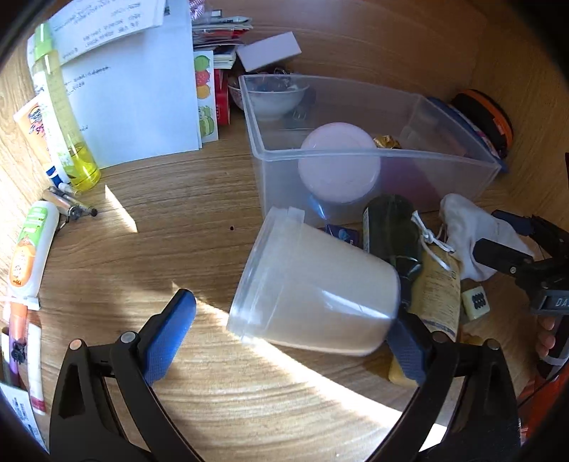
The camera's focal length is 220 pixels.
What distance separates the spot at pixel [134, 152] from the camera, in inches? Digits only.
7.8
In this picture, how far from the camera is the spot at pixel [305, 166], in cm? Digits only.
10.9
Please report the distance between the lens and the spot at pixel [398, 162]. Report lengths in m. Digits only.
0.118
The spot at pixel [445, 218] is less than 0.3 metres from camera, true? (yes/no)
yes
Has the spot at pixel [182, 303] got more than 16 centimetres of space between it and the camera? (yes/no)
no
